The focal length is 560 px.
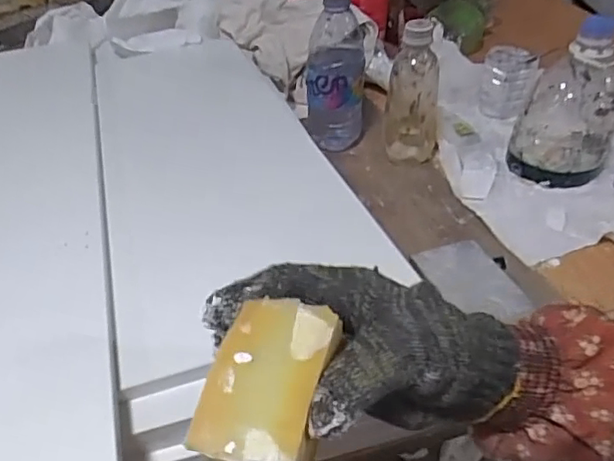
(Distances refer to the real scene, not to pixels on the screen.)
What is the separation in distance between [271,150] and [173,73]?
0.607ft

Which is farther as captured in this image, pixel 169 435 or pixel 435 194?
pixel 435 194

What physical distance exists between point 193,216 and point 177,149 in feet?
0.40

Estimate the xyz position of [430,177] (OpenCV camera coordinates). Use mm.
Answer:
(144, -63, 707)

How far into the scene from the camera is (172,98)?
0.84m

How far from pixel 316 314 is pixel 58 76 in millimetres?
751

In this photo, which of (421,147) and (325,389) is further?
(421,147)

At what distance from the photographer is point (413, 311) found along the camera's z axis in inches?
11.00

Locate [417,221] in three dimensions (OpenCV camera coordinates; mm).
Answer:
(118, -8, 642)

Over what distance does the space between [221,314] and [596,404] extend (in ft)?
0.65

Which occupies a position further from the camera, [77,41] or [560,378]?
[77,41]

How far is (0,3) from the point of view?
1.26m

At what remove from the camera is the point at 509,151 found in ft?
2.33

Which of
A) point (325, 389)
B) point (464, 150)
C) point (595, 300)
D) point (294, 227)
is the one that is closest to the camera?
point (325, 389)

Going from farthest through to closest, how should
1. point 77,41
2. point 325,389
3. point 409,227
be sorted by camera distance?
point 77,41 > point 409,227 > point 325,389

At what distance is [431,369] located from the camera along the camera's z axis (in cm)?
26.4

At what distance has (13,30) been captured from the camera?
1.02 metres

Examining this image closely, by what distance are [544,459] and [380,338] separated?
12.6cm

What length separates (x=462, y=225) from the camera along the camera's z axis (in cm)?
64.0

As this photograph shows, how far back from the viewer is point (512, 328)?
314mm

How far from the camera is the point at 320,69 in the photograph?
0.68 metres

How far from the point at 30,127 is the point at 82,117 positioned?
0.291 ft

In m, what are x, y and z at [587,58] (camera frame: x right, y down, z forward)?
(0.276, -0.171, 0.618)
